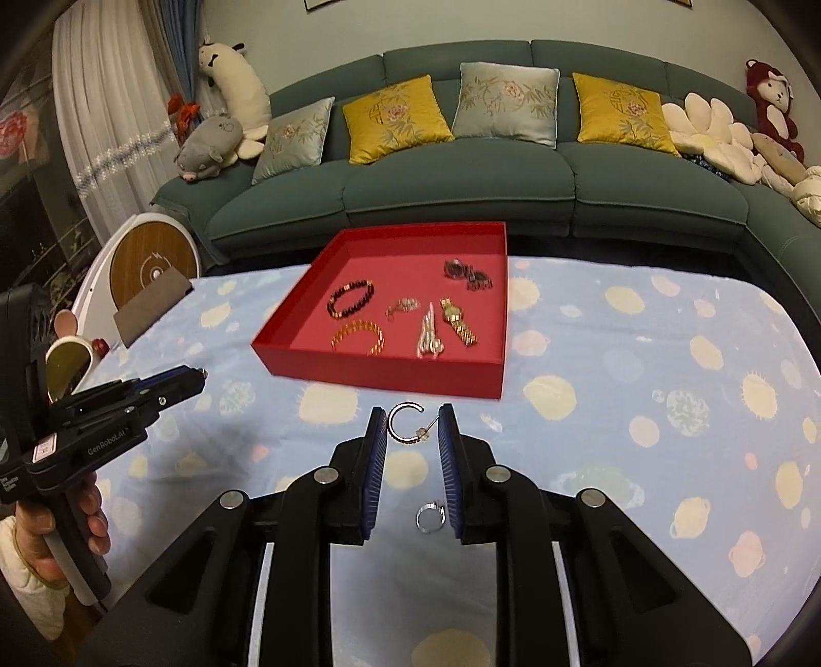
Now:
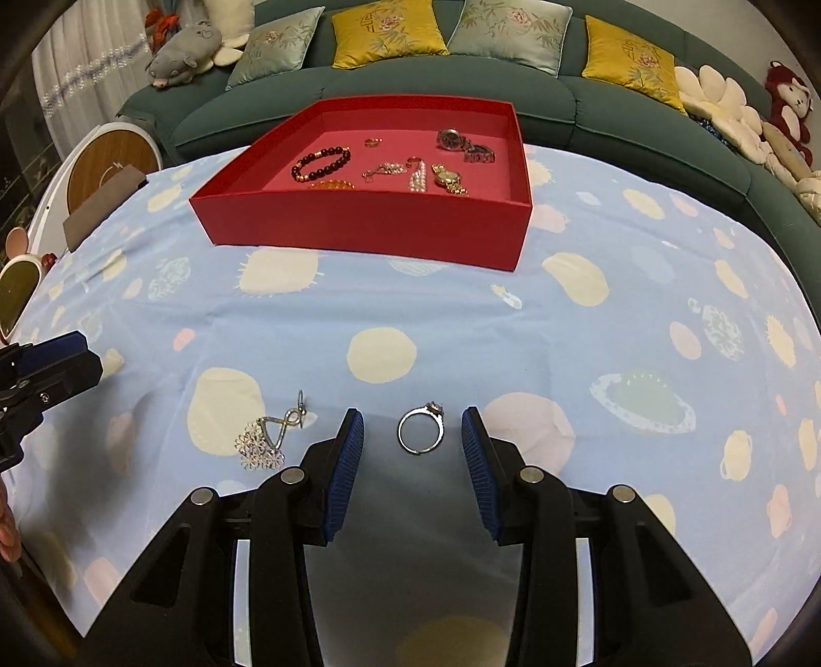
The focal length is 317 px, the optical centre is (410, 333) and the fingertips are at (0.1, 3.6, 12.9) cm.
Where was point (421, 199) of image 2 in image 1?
[430, 363]
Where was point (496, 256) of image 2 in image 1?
[485, 391]
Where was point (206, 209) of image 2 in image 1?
[265, 352]
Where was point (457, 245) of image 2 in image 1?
[457, 384]
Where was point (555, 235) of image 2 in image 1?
[537, 358]
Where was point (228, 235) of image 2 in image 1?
[284, 371]
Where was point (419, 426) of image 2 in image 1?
[429, 516]
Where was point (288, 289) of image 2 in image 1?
[337, 420]
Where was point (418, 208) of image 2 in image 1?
[425, 368]
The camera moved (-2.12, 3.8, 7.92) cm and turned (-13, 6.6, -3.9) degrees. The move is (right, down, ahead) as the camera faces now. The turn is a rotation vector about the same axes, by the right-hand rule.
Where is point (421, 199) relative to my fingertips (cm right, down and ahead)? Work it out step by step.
Same point in image 1: (430, 363)
Lens distortion: too large to triangulate
Depth by eye ≈ 15.6 cm
Right of the camera ≈ 0.5 cm
Down from the camera ≈ -7.0 cm
From the fingertips = (right, down, depth) − fingertips = (0.5, -7.0, 15.6) − (0.1, 3.6, 12.9) = (0.4, -10.6, 2.7) cm
Between the fingers? no
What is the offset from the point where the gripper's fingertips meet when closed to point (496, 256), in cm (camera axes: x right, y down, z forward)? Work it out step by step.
Same point in image 1: (485, 391)
Lens distortion: too large to triangulate
Depth by eye ≈ 17.7 cm
Right of the camera ≈ 5.0 cm
Down from the camera ≈ -4.5 cm
From the fingertips = (right, down, depth) − fingertips = (5.0, -4.5, 17.7) − (0.1, 3.6, 12.9) = (4.9, -8.1, 4.8) cm
Between the fingers? no
